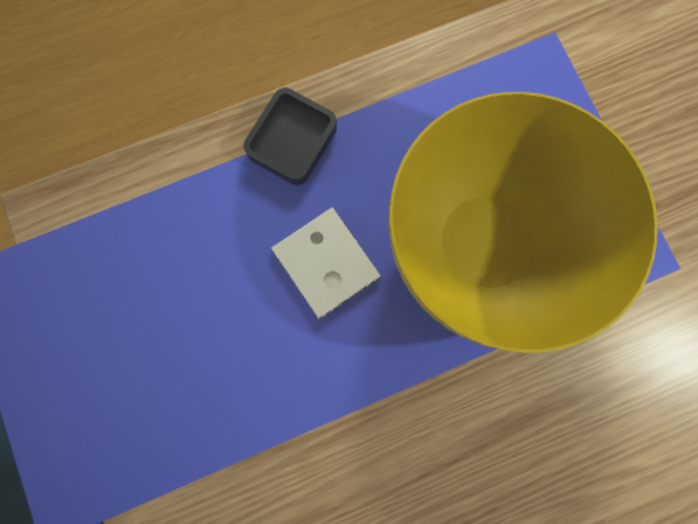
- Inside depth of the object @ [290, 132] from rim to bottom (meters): 0.013 m
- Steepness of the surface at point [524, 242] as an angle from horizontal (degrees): 0 degrees
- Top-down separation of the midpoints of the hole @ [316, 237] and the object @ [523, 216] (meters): 0.161 m
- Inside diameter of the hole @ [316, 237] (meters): 0.012 m
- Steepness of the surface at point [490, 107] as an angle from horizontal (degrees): 86 degrees
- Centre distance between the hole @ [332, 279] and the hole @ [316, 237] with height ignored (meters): 0.042 m
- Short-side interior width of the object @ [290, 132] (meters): 0.055 m
